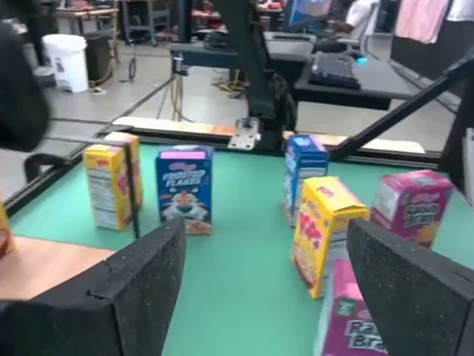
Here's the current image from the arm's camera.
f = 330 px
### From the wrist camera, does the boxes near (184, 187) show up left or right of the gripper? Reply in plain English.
My answer: left.

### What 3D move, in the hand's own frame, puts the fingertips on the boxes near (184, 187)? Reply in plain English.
Move 0.081 m to the left, 0.108 m down and 0.305 m forward.

